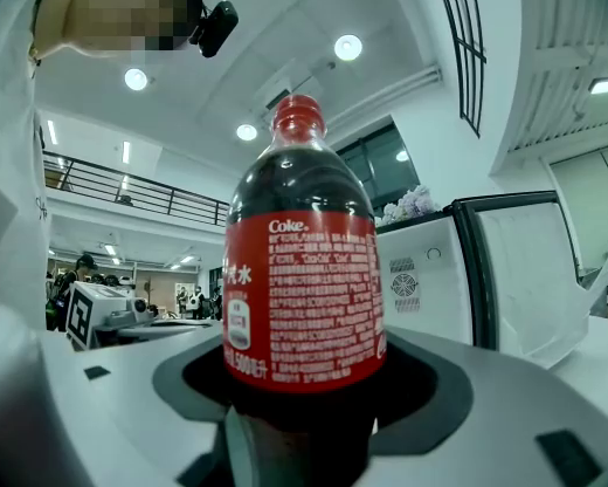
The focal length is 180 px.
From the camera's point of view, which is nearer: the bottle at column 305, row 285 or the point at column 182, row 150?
bottle at column 305, row 285
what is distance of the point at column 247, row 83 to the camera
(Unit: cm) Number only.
296
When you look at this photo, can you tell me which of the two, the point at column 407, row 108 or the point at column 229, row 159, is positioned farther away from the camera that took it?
point at column 229, row 159
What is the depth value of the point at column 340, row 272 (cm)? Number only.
6
